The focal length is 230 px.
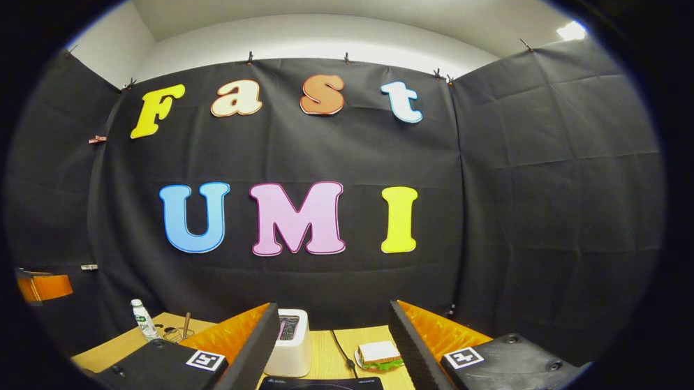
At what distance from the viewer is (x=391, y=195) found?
0.955m

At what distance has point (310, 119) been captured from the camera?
90.7 cm

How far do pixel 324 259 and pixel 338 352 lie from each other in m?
0.418

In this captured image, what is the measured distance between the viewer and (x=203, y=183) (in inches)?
29.61

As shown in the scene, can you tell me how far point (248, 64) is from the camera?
852 millimetres

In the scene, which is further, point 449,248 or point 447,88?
point 447,88

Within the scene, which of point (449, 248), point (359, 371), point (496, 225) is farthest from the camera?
point (449, 248)

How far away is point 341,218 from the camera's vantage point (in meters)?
0.890

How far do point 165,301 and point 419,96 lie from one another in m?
1.710

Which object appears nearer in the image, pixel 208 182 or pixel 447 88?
pixel 208 182

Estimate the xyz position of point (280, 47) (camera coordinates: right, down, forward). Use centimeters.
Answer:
(-35.2, -95.2, 95.7)

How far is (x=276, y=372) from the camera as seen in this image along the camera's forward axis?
1.197 feet

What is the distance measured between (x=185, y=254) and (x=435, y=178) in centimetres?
117.4

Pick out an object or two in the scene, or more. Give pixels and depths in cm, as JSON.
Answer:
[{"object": "sandwich", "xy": [379, 356], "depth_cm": 44.3}, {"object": "white toaster", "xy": [290, 344], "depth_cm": 38.7}]

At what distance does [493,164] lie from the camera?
88.5cm

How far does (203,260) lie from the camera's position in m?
0.721

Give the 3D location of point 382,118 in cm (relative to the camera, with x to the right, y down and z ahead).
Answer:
(17.4, -41.4, 100.4)

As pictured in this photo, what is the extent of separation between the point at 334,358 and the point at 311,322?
33.4 cm
